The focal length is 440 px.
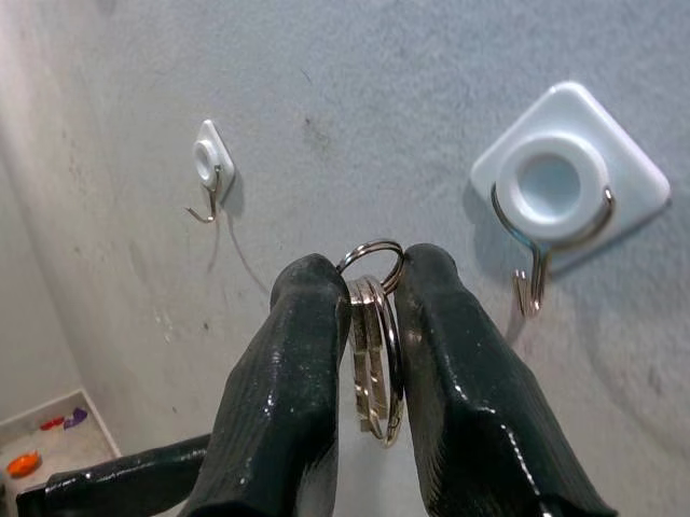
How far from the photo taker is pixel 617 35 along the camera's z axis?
0.106 m

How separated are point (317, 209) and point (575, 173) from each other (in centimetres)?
12.6

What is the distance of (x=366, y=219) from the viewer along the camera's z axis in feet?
0.630

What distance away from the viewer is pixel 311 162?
0.211 metres

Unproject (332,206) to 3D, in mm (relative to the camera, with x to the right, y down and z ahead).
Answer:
(-5, -22, 207)

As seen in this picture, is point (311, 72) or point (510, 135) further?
point (311, 72)

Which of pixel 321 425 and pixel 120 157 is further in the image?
pixel 120 157

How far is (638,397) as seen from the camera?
0.416 feet

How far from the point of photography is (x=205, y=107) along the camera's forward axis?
0.921 feet

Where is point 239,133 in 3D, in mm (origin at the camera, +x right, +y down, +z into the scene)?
(-61, -70, 255)

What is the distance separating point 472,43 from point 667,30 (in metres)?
0.050

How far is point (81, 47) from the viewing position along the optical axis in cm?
46.5

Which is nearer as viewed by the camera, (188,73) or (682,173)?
(682,173)

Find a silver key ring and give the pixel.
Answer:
[373,346]

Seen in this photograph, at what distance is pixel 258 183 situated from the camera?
255 mm

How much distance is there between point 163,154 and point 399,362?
1.085 feet

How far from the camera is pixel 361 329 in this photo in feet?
0.325
